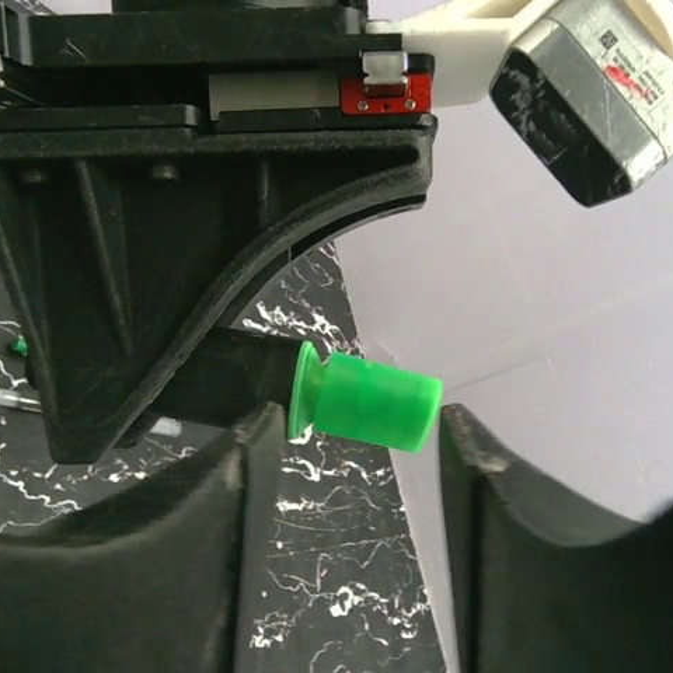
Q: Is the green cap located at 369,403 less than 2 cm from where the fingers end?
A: Yes.
